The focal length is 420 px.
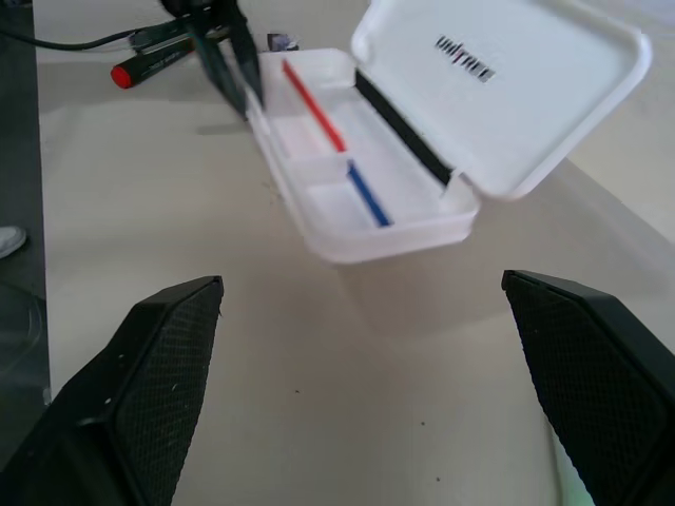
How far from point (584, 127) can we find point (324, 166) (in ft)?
0.490

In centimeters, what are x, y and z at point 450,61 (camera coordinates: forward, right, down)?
(25.5, 7.2, -11.7)

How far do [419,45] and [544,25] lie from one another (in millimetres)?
83

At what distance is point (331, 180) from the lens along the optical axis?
0.279 meters

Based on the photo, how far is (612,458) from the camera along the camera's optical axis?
0.210ft

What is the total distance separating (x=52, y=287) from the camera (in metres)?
0.219

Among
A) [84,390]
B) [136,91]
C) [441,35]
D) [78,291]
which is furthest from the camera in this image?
[136,91]

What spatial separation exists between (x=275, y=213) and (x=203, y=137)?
97mm

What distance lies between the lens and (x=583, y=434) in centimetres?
7.1

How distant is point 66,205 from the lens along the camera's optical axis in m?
0.256

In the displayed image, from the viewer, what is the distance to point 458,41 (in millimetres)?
253

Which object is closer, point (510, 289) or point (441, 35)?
point (510, 289)

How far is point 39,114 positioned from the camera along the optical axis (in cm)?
30.9

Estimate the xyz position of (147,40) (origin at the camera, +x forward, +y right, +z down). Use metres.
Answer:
(0.321, -0.145, -0.165)

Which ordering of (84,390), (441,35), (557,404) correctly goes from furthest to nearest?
(441,35)
(557,404)
(84,390)

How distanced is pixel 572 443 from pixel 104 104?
0.367m

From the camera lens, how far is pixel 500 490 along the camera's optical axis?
17.4cm

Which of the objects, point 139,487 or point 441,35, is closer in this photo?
point 139,487

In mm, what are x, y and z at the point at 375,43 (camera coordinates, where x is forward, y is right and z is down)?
(307, 32, -155)

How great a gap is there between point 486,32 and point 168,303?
0.245 meters

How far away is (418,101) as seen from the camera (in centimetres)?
27.0

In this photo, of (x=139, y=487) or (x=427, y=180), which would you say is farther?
(x=427, y=180)

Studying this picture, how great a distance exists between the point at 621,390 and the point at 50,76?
0.428 m
